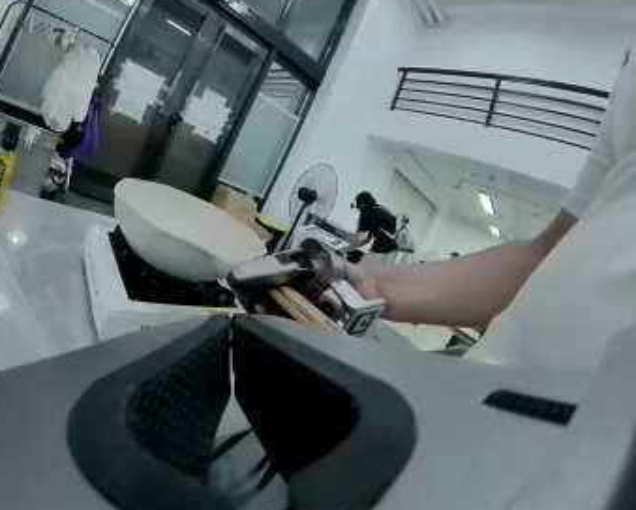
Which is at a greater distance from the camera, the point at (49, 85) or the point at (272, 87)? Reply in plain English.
The point at (272, 87) is the farther one.
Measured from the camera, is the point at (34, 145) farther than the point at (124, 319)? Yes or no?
Yes
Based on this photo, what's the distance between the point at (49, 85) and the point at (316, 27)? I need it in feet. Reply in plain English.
They're about 11.2 feet apart.
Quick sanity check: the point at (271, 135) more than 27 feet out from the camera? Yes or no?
No
